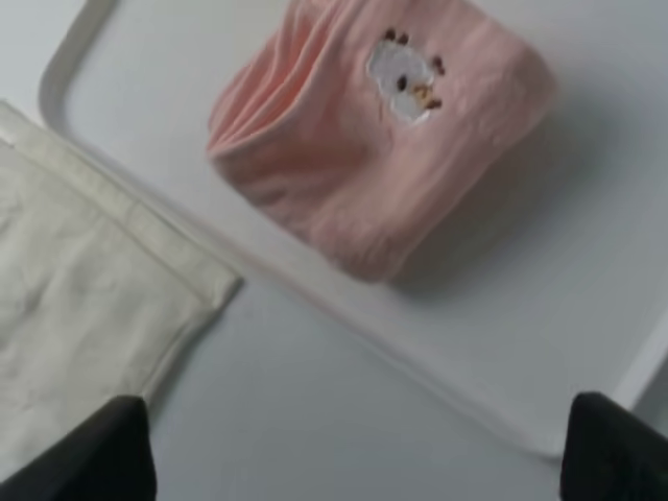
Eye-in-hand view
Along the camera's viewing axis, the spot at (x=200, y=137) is 35.4cm out.
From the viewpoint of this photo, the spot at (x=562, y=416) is 29.8cm away.
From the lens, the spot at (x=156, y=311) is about 35.4cm away.
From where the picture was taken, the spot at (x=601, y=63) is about 30.8cm away.
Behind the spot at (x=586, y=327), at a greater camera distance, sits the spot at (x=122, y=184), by 6.1cm.
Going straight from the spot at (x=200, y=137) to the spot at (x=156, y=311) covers 10.0cm.
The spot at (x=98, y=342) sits 36.1cm from the camera.
